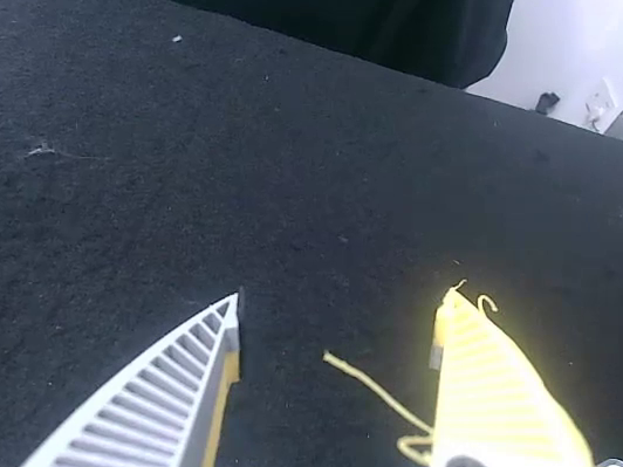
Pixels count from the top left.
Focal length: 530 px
> How far from the point at <426, 159> is the point at <91, 55>?
a) 15.9 in b) 10.1 in c) 6.4 in
b
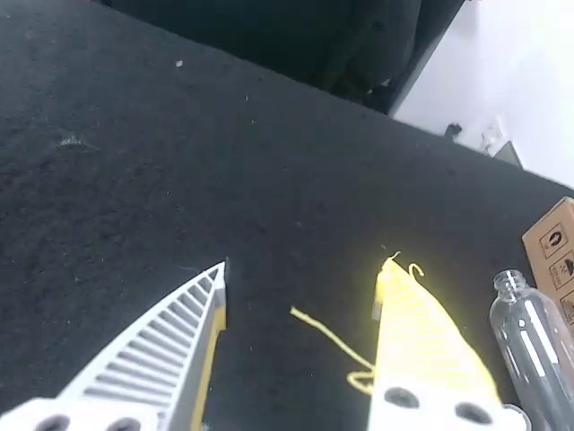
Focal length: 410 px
> How far from the point at <230, 270> is the point at <162, 33>?
a) 13.3 in b) 22.1 in
a
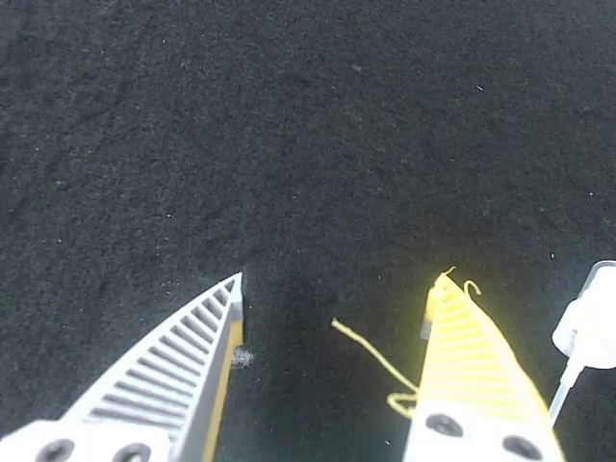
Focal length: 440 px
> How far from the point at <441, 247> is the point at <116, 90>?
a) 6.3 in b) 11.4 in c) 20.6 in
a
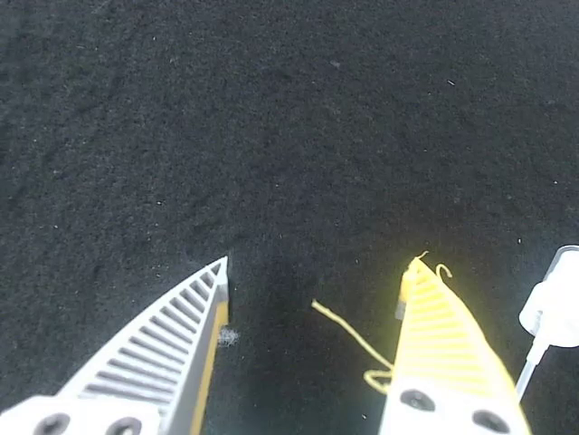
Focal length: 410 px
> How far from the point at <156, 84> is the point at <164, 88>?
0.2 in
